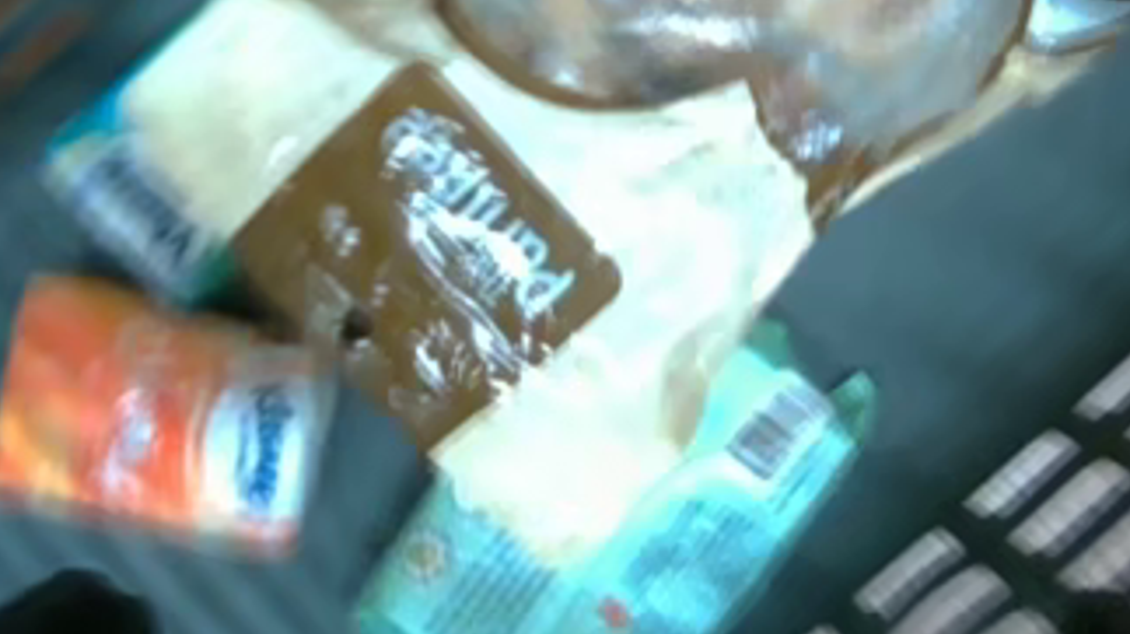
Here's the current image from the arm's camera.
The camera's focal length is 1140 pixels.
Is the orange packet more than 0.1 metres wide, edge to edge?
No
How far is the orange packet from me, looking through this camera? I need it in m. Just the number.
0.265
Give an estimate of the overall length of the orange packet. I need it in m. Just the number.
0.076
